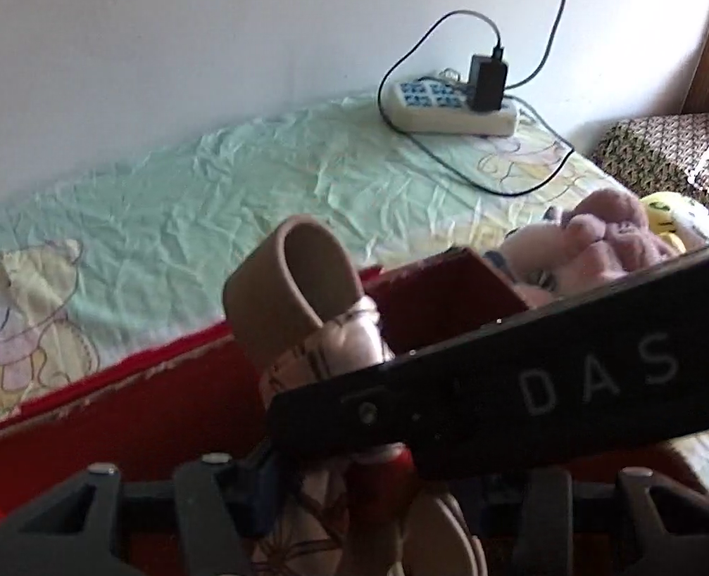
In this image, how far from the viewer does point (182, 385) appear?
20.3cm

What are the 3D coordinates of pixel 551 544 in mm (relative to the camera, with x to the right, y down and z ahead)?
(29, 38, 67)

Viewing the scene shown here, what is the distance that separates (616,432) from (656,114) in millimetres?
1444

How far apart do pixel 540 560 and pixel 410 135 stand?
59.6 cm

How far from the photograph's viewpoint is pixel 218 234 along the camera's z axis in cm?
46.6

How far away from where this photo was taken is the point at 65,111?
487mm

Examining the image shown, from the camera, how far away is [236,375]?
0.219 metres

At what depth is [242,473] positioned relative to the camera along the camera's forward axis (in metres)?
0.103

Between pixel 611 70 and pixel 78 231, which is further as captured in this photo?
pixel 611 70

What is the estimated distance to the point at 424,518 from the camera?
123mm

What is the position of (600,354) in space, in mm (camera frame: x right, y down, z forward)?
(32, 9, 63)

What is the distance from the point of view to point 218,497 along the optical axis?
8.7 cm

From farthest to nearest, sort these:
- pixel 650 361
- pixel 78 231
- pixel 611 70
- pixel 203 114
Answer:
pixel 611 70
pixel 203 114
pixel 78 231
pixel 650 361

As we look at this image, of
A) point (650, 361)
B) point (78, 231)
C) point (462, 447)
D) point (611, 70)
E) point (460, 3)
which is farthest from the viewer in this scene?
point (611, 70)

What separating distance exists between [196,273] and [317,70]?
0.353 m

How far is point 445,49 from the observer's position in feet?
2.368

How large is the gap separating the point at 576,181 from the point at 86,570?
61.4 centimetres

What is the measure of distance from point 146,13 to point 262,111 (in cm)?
20.6

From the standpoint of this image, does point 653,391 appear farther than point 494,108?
No

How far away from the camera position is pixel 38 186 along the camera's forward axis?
20.29 inches

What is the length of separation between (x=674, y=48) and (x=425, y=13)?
2.720 ft

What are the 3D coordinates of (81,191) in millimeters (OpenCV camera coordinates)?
(-298, -107, 510)

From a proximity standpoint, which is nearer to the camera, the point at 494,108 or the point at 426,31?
the point at 494,108
